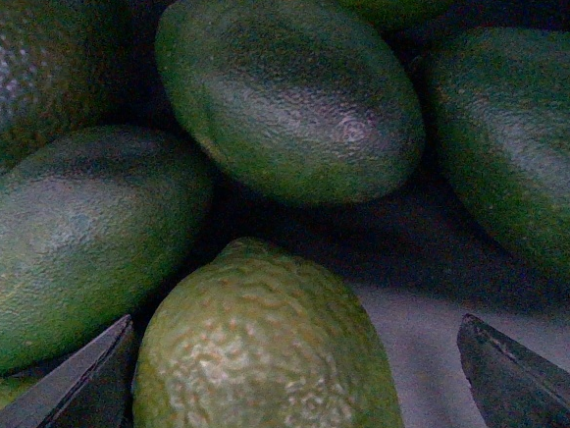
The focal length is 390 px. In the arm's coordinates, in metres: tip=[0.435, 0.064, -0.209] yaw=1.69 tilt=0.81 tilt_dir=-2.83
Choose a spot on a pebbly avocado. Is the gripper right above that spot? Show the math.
Pebbly avocado: at (267, 362)
Where the gripper would land: (288, 327)
Gap right in the image ≈ -0.001 m
Gap up in the image ≈ -0.008 m
Image right, in the arm's axes = (cos(yaw), sin(yaw)) = (cos(1.69), sin(1.69)) = (-0.119, 0.993)
Image up, in the arm's axes = (-sin(yaw), cos(yaw)) = (-0.993, -0.119)
Move = gap right × image right + gap up × image up = -0.001 × (-0.119, 0.993) + (-0.008) × (-0.993, -0.119) = (0.008, 0.000) m
Target = tip + move = (0.435, 0.064) + (0.008, 0.000) = (0.443, 0.064) m
Length of the move = √(0.008² + 0.000²) = 0.008 m
Lined up (within 0.02 m)? 0.008 < 0.02, so yes
